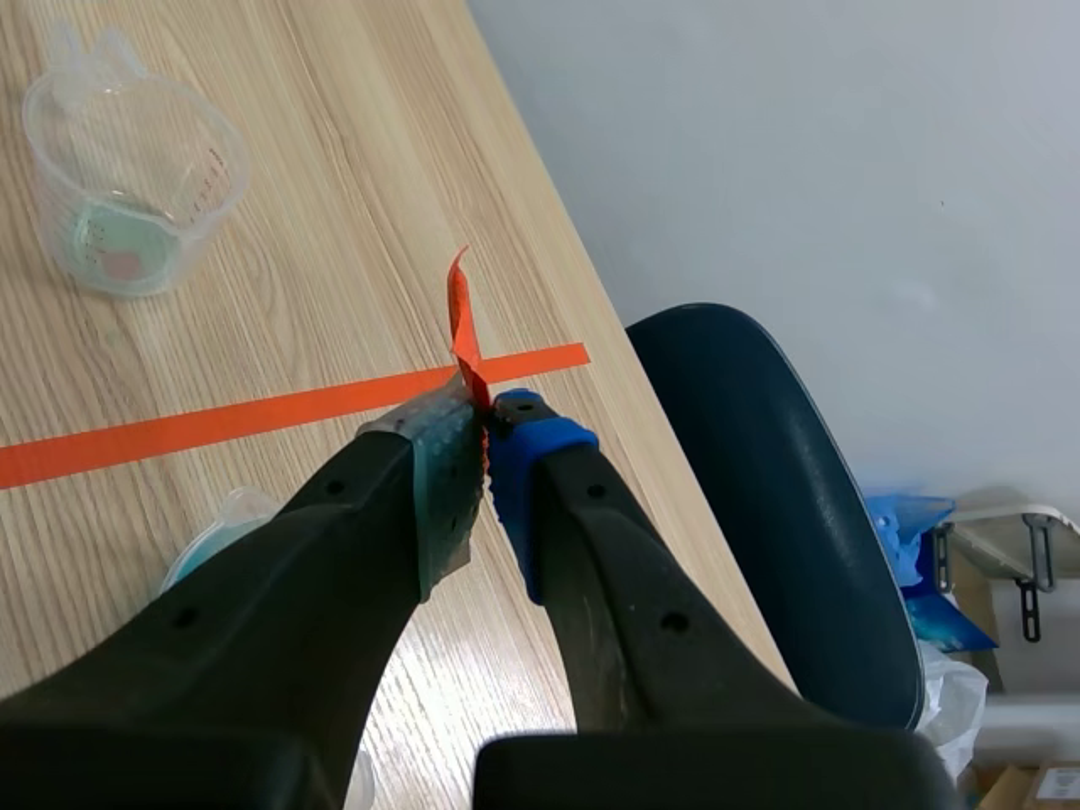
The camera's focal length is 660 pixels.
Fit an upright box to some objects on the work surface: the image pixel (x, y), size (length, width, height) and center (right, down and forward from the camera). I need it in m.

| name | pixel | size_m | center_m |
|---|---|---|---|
| clear plastic measuring cup | [135, 171] | [0.199, 0.097, 0.088] | [-0.219, -0.157, 0.360] |

